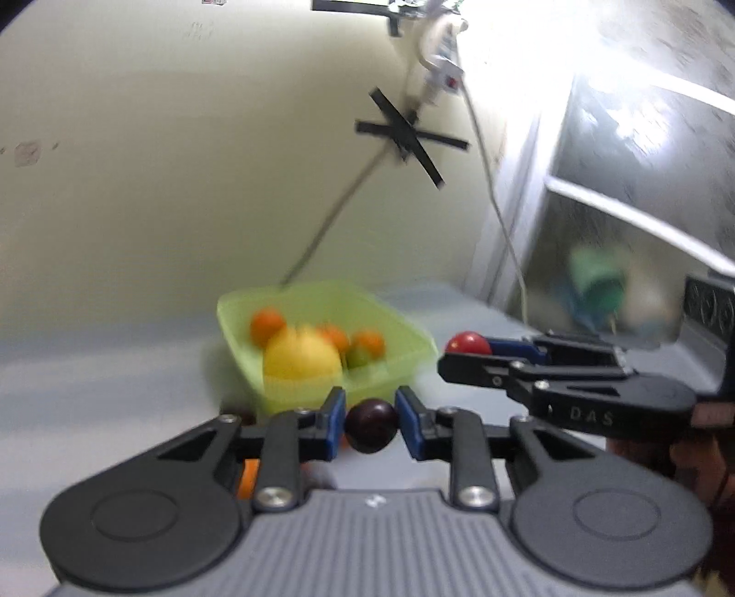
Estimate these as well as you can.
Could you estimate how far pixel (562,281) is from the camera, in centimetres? About 62 centimetres.
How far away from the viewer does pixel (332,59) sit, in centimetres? About 35 centimetres.
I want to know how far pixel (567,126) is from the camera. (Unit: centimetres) About 52 centimetres.
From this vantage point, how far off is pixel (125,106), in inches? About 9 inches.
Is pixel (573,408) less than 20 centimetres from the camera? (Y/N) Y.
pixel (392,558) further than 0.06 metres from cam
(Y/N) N.
